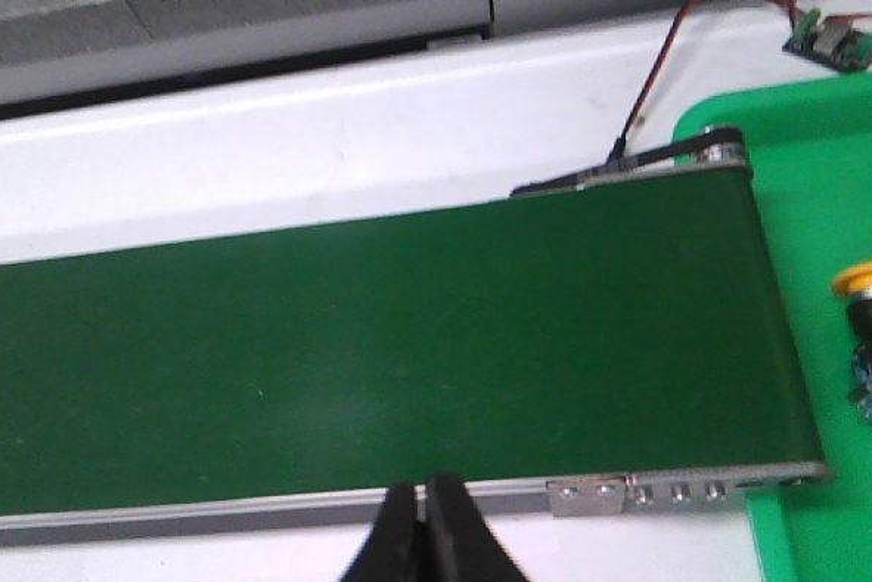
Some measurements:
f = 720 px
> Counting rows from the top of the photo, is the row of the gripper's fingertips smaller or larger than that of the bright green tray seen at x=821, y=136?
larger
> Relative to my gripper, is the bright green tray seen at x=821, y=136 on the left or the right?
right
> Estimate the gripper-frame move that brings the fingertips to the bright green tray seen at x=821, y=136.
right 8.9 inches, then up 1.2 inches, then forward 13.3 inches
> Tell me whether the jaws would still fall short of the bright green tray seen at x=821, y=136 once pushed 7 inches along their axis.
yep
